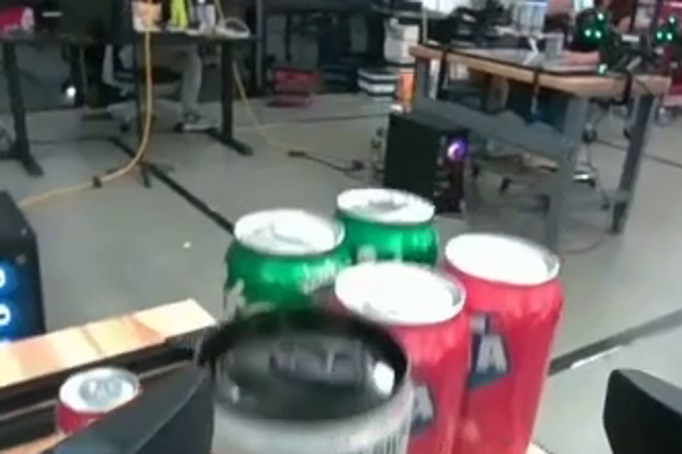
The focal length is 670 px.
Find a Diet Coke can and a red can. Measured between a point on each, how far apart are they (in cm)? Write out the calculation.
Diet Coke can: pixel (101, 389), depth ~ 48.7 cm
Red can: pixel (506, 268), depth ~ 31.2 cm
Difference across the image ~ 27.1 cm
Depth difference = 48.7 - 31.2 = 17.5 cm
Straight-line distance = sqrt(difference across the image**2 + depth difference**2) = sqrt(27.1**2 + 17.5**2) = 32.3 cm
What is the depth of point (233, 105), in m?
4.775
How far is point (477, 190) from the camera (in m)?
3.859
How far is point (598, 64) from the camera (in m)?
3.194
